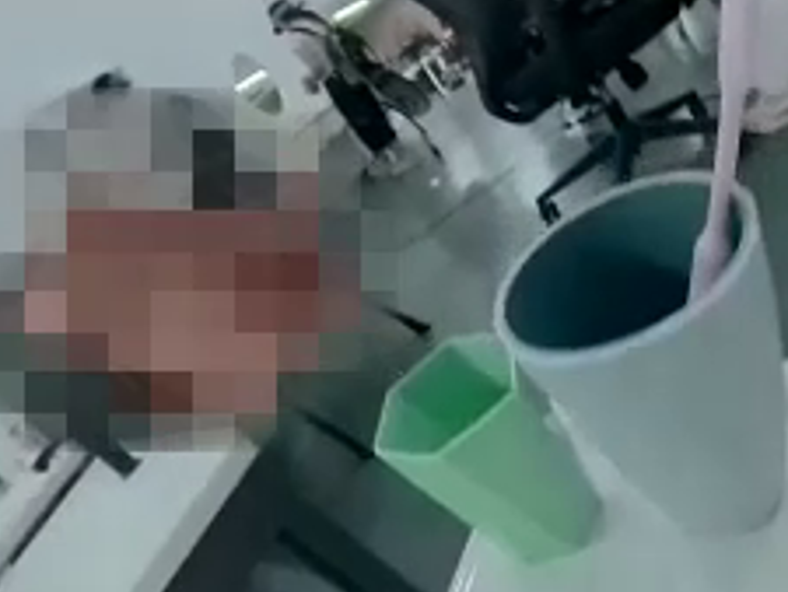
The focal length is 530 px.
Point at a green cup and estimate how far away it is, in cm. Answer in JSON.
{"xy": [478, 439], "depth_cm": 18.6}
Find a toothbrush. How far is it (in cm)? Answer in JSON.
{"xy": [733, 54], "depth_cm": 10.6}
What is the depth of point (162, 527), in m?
0.526
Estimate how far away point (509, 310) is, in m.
0.170
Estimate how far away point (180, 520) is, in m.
0.514
